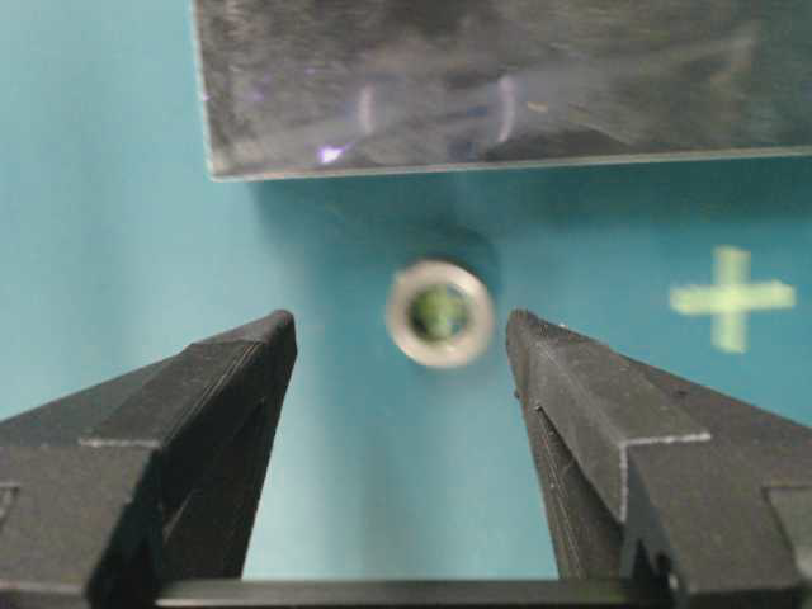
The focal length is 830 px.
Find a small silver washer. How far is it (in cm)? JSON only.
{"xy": [439, 312], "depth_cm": 20.5}
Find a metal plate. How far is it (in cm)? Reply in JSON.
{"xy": [508, 90], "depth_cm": 16.8}
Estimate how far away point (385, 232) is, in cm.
20.1
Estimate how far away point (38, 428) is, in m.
0.09
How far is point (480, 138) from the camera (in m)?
0.17
